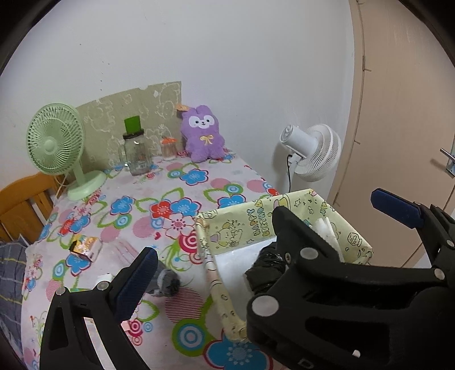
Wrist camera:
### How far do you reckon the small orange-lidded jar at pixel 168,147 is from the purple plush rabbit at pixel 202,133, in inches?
5.2 in

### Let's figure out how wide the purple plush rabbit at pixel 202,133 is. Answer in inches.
4.8 in

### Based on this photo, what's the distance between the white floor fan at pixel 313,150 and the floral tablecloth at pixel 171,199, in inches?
24.3 in

